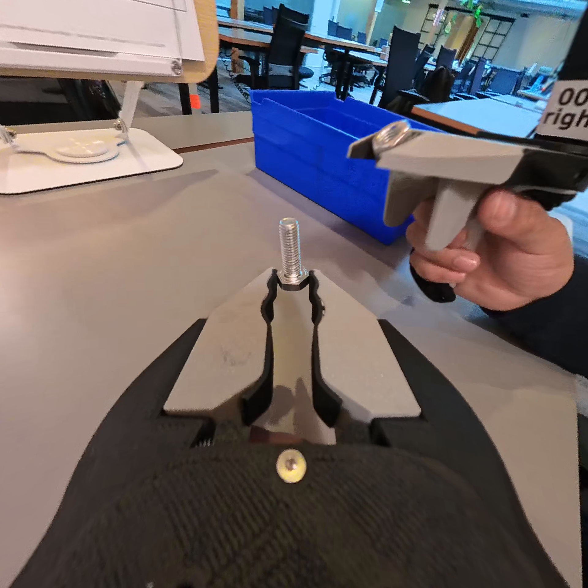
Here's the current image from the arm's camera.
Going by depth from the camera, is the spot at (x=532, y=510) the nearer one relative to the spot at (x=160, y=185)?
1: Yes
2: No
1
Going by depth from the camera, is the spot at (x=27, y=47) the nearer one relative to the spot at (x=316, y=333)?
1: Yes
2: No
2
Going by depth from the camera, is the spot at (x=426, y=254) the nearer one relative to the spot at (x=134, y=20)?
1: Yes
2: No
1
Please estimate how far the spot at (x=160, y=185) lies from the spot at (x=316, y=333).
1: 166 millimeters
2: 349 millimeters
2
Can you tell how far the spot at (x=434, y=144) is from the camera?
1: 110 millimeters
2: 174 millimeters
1
